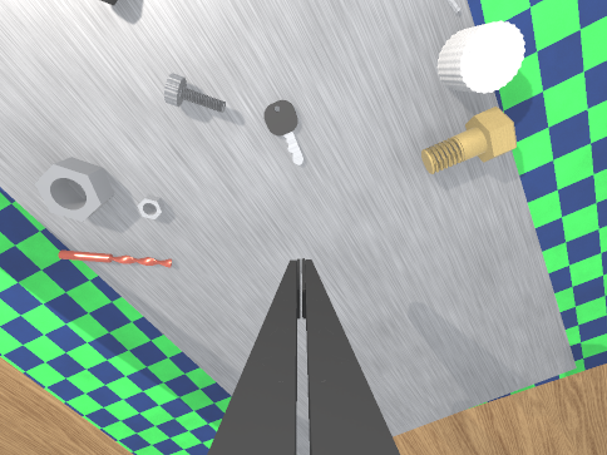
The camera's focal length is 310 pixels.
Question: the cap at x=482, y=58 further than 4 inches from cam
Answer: Yes.

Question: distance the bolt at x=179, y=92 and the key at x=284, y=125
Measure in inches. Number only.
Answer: 2.8

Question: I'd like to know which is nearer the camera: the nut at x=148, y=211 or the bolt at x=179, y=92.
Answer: bolt

